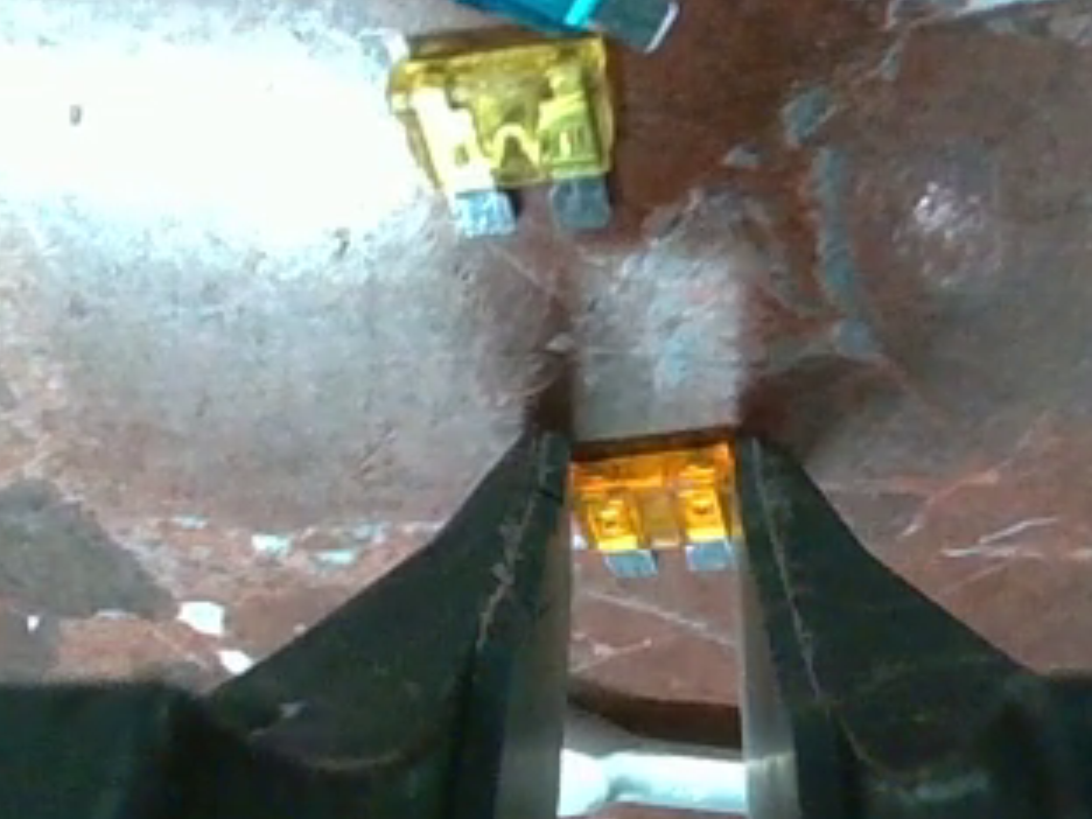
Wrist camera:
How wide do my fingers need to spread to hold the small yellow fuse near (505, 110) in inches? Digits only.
0.7
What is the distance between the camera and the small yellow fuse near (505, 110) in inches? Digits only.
4.7
